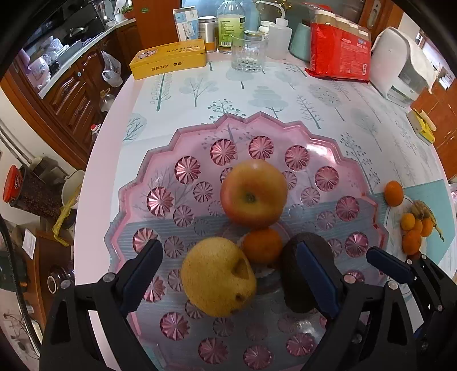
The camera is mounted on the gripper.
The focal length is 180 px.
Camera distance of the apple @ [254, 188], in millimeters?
145 mm.
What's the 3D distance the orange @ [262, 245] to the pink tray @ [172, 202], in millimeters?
98 mm.
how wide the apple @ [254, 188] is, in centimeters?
5.9 cm.
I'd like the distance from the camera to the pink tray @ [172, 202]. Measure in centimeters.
17.3 cm.
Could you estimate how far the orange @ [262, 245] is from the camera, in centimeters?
15.6 cm.
